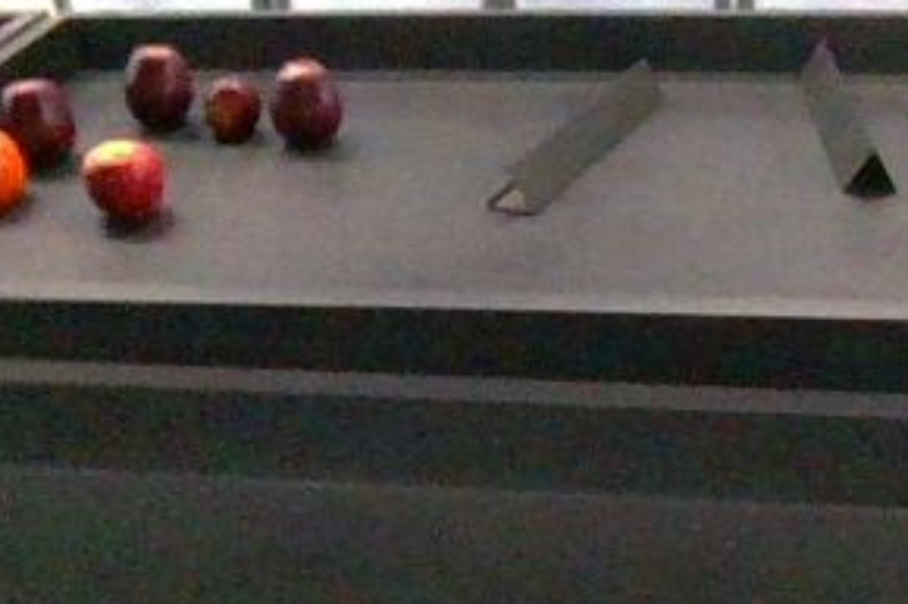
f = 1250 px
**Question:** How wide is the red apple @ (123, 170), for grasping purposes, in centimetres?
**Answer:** 6.8 cm.

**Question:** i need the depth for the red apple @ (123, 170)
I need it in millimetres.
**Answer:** 1110 mm.

